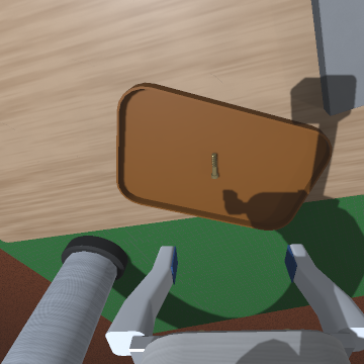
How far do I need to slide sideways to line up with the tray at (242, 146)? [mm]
I'd say 19 millimeters right.
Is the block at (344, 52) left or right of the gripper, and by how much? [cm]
Roughly 8.6 centimeters right.
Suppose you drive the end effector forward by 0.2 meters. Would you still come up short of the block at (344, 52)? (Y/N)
N
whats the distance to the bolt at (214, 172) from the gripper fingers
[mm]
Approximately 115 millimeters.
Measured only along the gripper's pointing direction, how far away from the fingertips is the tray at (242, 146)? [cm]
11.7 centimeters forward.
